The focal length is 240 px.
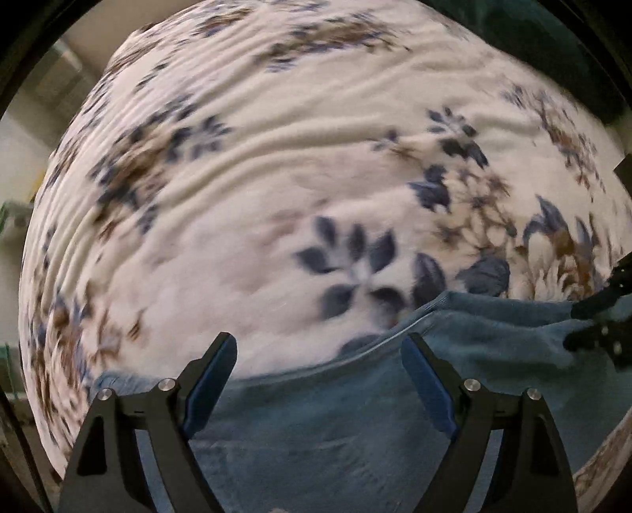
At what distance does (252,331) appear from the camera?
0.533 ft

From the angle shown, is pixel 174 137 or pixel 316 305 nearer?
pixel 316 305

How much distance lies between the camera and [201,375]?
7.7 cm

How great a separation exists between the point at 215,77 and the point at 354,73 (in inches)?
7.54

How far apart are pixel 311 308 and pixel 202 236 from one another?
0.111 metres

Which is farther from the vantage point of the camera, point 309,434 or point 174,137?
point 174,137

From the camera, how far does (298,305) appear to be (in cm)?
16.2

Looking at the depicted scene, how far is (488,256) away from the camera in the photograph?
15.4 centimetres

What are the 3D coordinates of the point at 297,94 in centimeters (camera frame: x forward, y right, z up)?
(20.9, -2.3, 18.9)

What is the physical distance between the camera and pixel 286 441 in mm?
132

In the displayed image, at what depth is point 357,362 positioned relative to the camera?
0.142m

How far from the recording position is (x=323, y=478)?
12.1 centimetres

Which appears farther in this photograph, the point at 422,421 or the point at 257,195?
the point at 257,195

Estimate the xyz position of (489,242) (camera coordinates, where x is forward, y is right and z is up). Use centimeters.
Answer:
(15.6, 13.5, 2.2)

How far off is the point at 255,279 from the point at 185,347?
83 mm

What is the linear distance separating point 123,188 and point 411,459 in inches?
15.64

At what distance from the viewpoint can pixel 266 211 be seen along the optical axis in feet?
0.599

